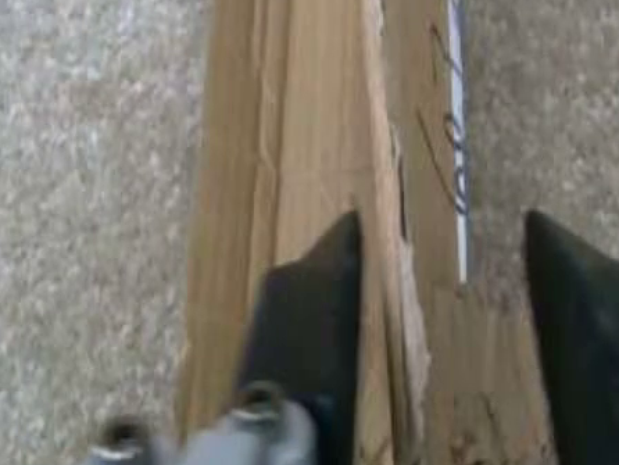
Question: Measure the straight-line distance from point 25,256 to point 504,153. I need it in millimeters. Reply in plain English.
Answer: Point 25,256 and point 504,153 sit about 119 mm from each other.

Question: What's the distance to point 157,147 from the camera position (millimeters)? Reply in plain English.
Answer: The distance from the camera to point 157,147 is 178 mm.

Question: Along the viewing direction, how far away is point 504,153 (millimeters)? Reply in plain English.
Answer: Along the camera's viewing axis, point 504,153 is 156 mm out.

Question: camera to point 551,142 distance pls
I need it in millimeters. Reply in plain English.
Answer: By my estimate, point 551,142 is 154 mm from the camera.

Question: How far away does point 179,267 sit from the point where this was shot (millimeters)? Reply in plain English.
Answer: Looking through the camera, point 179,267 is about 165 mm away.

Question: the depth at point 475,40 (millimeters)? Reply in plain English.
Answer: Along the camera's viewing axis, point 475,40 is 167 mm out.

